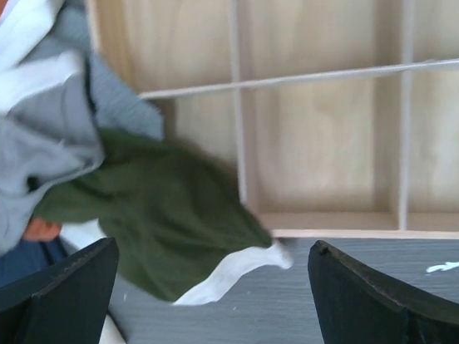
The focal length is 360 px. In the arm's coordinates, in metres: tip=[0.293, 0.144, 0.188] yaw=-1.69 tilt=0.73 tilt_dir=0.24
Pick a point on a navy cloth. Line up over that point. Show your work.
Navy cloth: pixel (31, 257)
Spot straight below the gripper: (273, 187)
Error right in the image ≈ -0.262 m
Error up in the image ≈ -0.089 m
Image right, in the arm's axes = (cos(yaw), sin(yaw)) = (cos(-1.69), sin(-1.69)) = (-0.119, -0.993)
Image up, in the arm's axes = (-sin(yaw), cos(yaw)) = (0.993, -0.119)
Move = error right × image right + error up × image up = -0.262 × (-0.119, -0.993) + (-0.089) × (0.993, -0.119) = (-0.057, 0.271) m
Goal = tip + move = (0.293, 0.144) + (-0.057, 0.271) = (0.236, 0.415) m
Length of the move = √((-0.057)² + 0.271²) = 0.277 m
Lined up already (within 0.02 m)? 0.277 ≥ 0.02, so no
